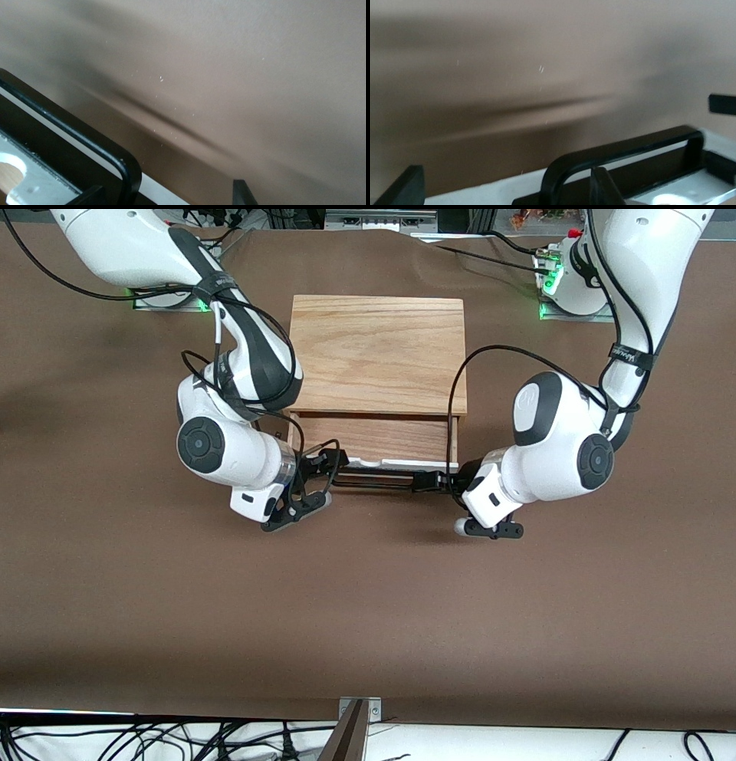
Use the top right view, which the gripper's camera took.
the handle at <619, 154> distance from fingertips = 112 mm
